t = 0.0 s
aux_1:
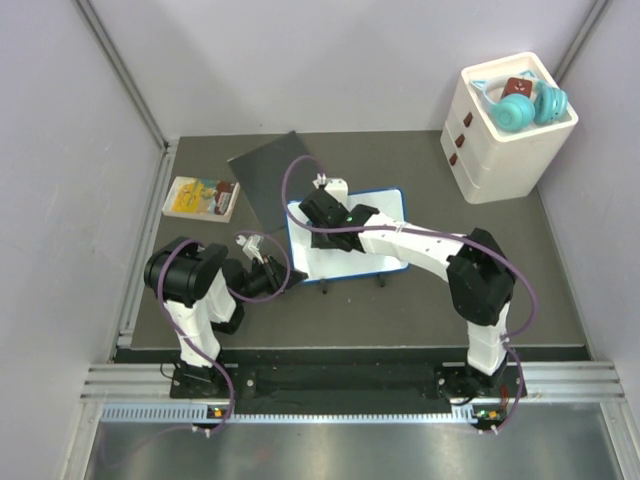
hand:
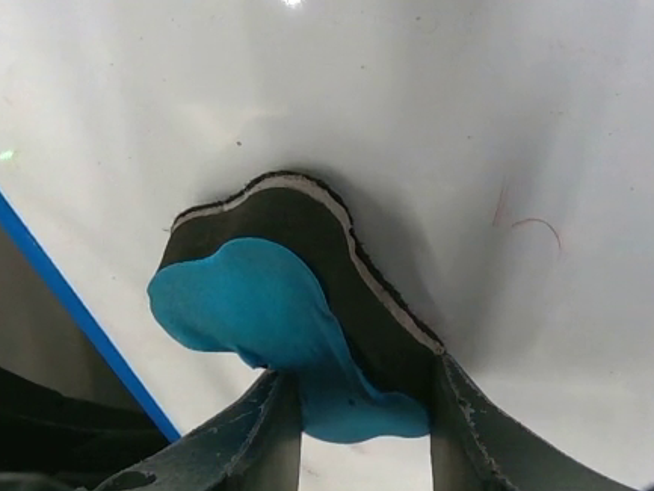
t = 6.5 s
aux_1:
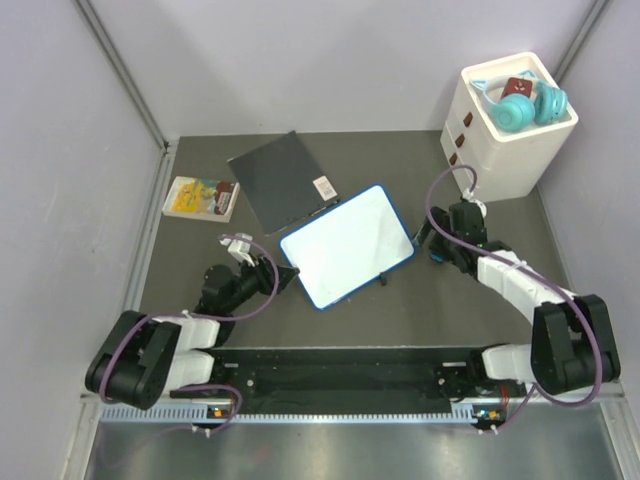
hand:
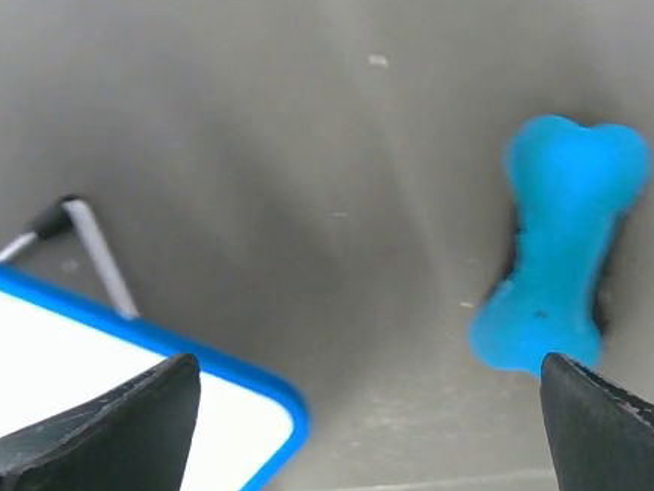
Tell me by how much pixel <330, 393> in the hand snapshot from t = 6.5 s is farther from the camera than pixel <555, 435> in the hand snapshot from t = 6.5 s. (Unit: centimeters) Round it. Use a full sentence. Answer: Pixel <330, 393> in the hand snapshot from t = 6.5 s is more remote from the camera than pixel <555, 435> in the hand snapshot from t = 6.5 s by 9 cm.
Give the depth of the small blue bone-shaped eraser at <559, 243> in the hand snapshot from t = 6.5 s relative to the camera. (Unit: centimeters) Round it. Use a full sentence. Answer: The photo places the small blue bone-shaped eraser at <559, 243> in the hand snapshot from t = 6.5 s at a depth of 15 cm.
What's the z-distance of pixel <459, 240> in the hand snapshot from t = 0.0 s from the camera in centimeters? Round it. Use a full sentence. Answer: Looking through the camera, pixel <459, 240> in the hand snapshot from t = 0.0 s is about 12 cm away.
